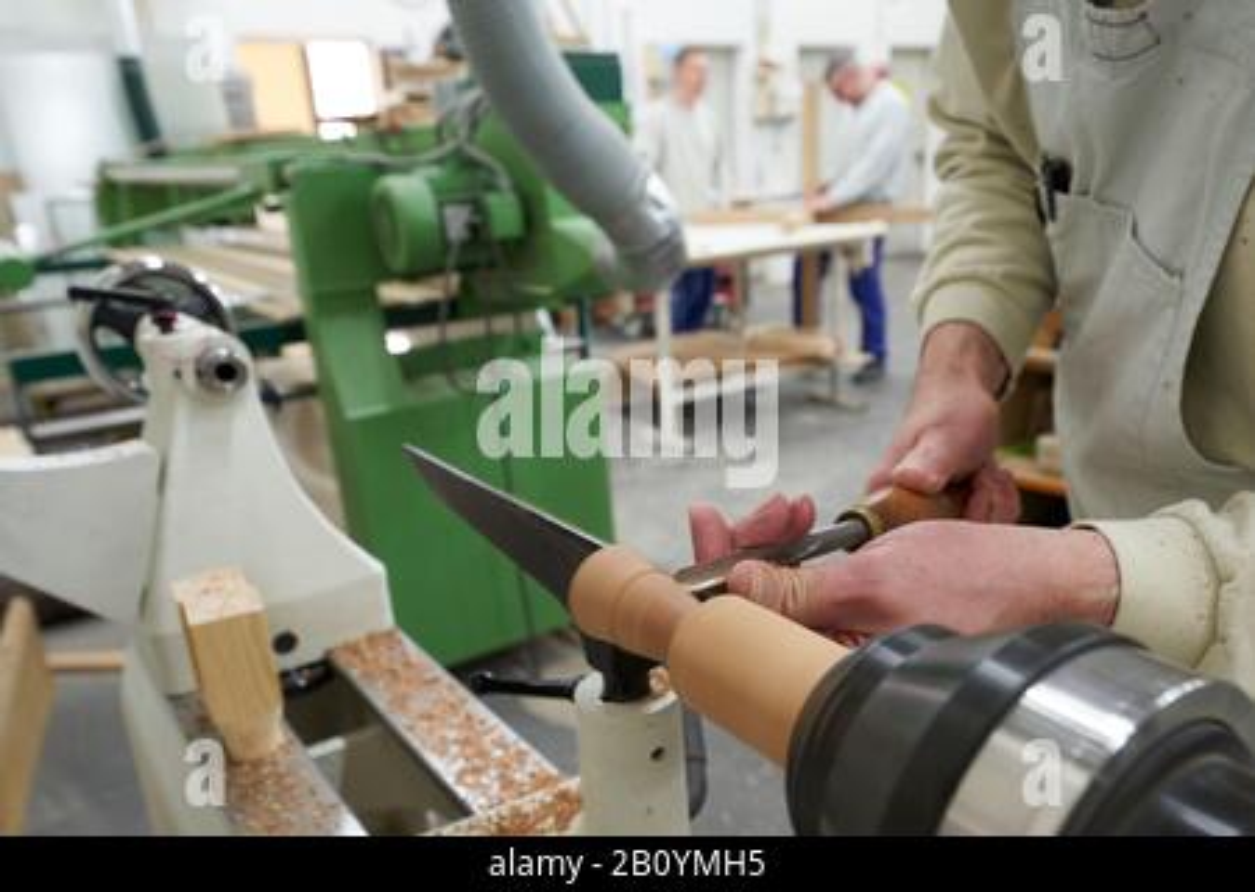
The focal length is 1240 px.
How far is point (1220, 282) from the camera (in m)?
0.57
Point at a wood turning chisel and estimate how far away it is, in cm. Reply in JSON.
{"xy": [832, 536], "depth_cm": 55.7}
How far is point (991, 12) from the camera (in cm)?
75.5
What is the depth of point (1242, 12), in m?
0.55
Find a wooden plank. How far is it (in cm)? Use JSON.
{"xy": [232, 662], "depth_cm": 68.4}
